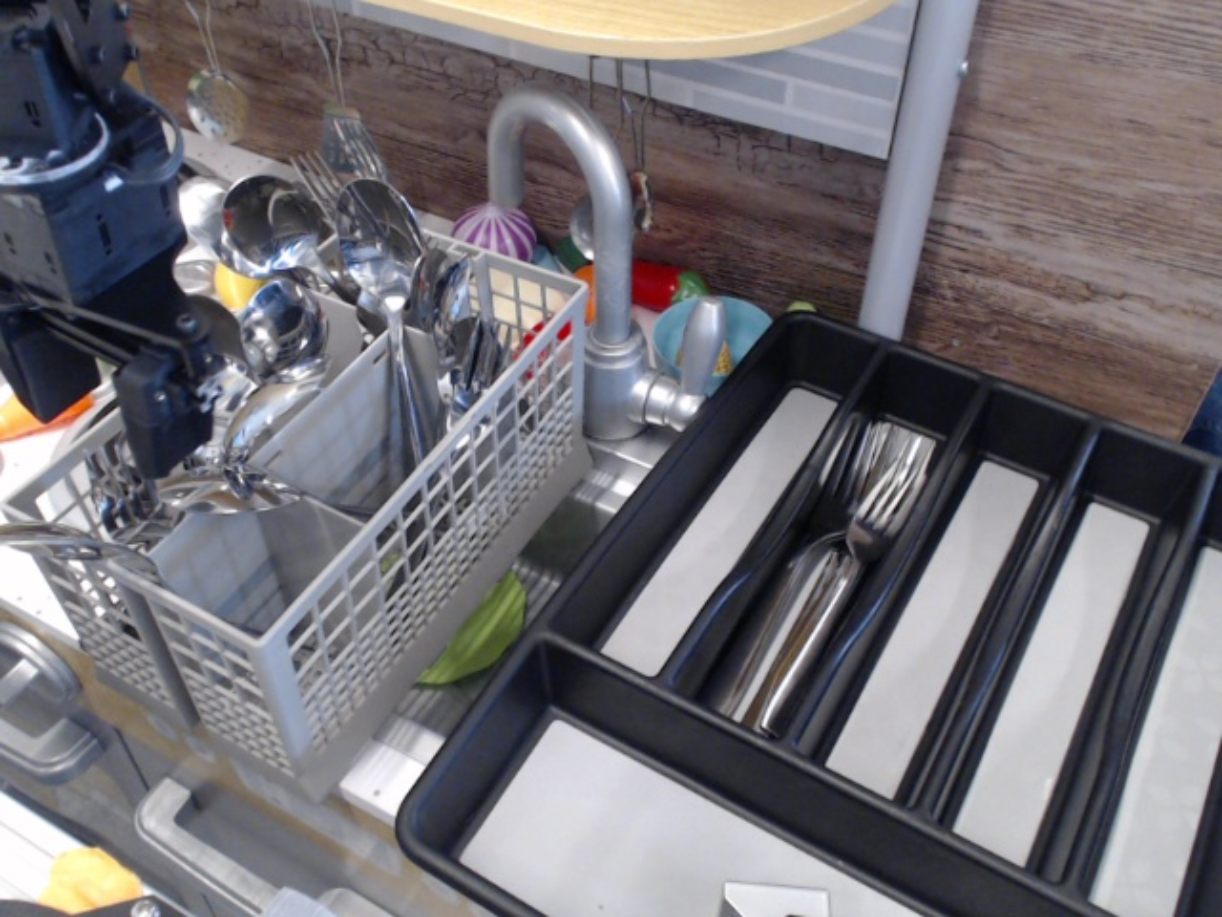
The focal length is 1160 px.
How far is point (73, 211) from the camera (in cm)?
32.2
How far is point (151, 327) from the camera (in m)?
0.33
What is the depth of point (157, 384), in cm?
34.3
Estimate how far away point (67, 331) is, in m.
0.36
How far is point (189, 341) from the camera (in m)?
0.33
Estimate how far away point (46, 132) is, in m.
0.30
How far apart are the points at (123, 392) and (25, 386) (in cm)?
6.5
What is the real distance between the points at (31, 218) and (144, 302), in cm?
3.7
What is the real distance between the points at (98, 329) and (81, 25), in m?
0.10
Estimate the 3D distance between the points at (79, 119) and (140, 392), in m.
0.08
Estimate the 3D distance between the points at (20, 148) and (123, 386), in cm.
7.3
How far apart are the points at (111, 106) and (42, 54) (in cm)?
4.0
